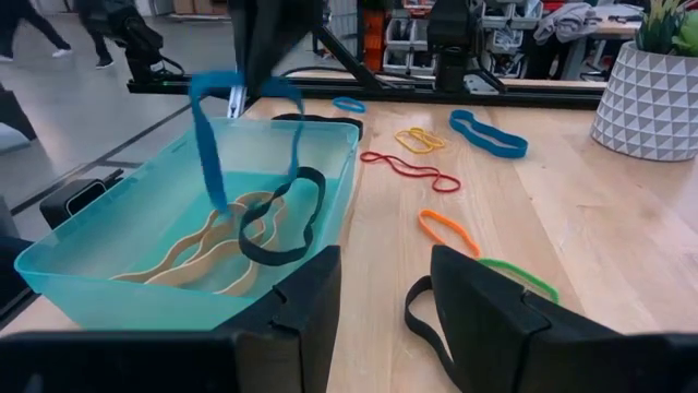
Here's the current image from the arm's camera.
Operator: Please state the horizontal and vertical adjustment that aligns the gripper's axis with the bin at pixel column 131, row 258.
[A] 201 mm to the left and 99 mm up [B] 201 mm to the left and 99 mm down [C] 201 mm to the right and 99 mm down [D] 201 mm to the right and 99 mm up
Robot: B
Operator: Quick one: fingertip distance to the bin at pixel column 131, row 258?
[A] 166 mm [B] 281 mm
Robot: B
